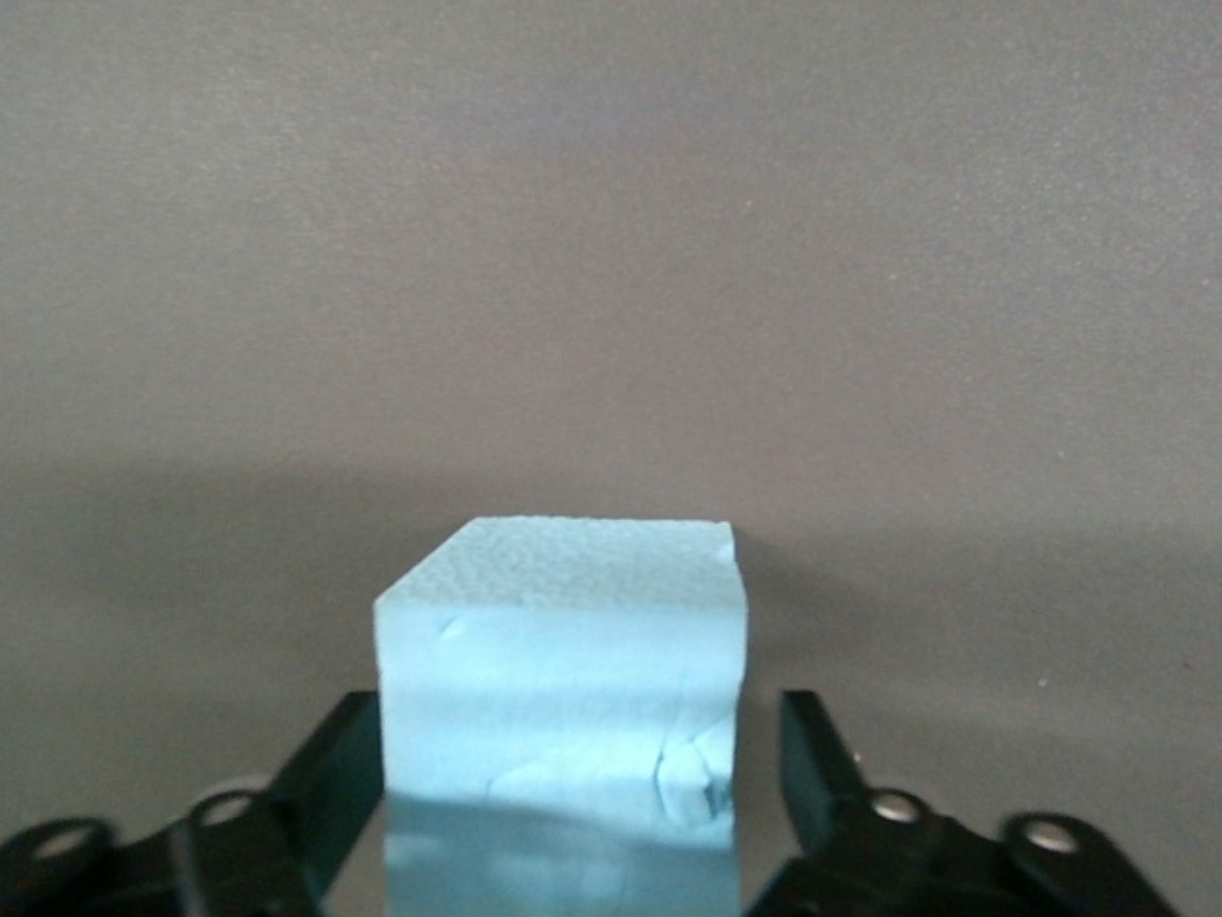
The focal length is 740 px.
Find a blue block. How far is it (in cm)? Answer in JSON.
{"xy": [562, 658], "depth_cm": 10.5}
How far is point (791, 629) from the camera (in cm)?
16.7
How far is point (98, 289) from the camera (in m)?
0.17
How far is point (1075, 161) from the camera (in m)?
0.15
